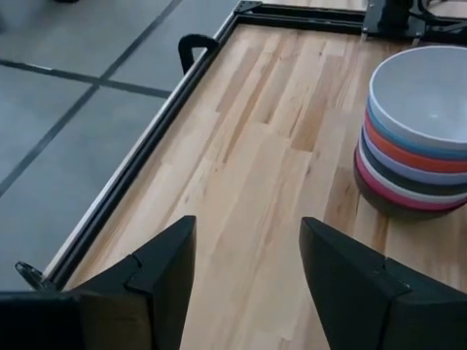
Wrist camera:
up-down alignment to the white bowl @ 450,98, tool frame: 1.8 cm up
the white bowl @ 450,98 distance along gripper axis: 27.9 cm
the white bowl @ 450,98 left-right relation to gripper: right
